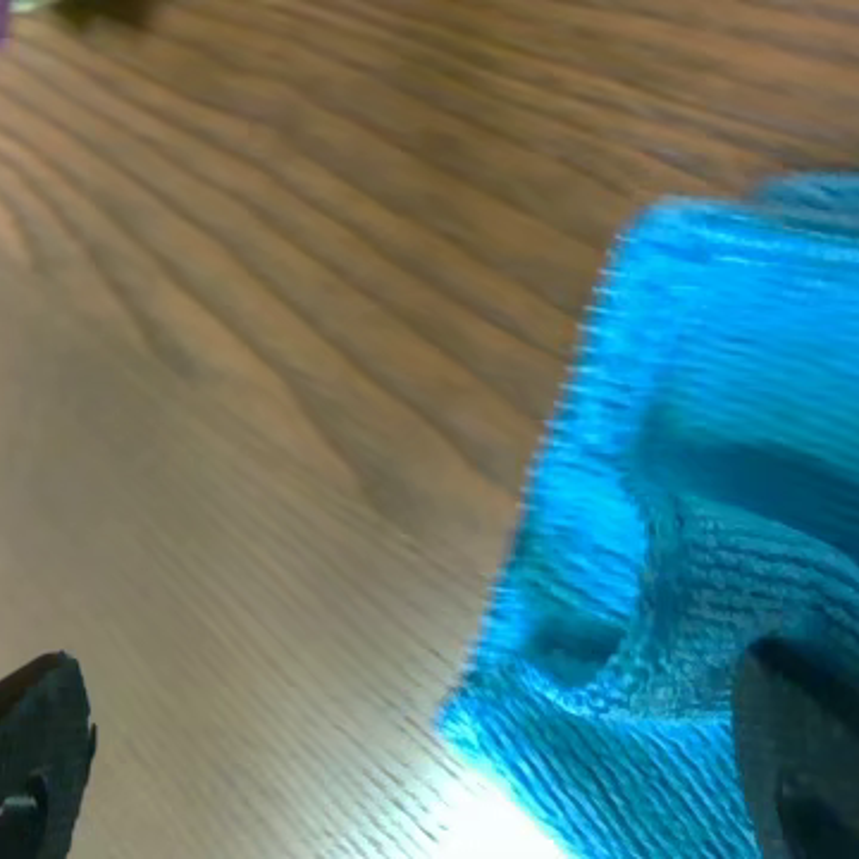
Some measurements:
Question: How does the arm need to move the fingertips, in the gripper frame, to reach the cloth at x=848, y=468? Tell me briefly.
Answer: 6 cm right, 3 cm up and 2 cm forward.

